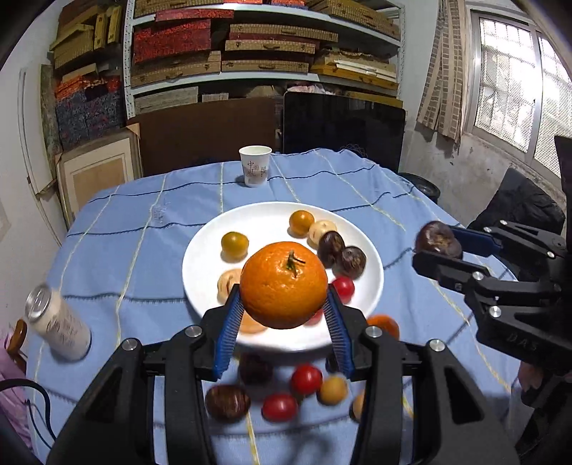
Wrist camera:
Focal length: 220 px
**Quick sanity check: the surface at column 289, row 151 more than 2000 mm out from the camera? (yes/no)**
no

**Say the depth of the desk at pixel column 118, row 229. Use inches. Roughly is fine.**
roughly 14 in

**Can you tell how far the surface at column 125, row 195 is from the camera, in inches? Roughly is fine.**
roughly 18 in

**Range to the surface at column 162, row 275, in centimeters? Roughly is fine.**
roughly 28 cm

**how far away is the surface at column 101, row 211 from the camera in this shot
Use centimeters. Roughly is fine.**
roughly 39 cm

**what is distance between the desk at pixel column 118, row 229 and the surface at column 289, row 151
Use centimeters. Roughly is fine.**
roughly 113 cm

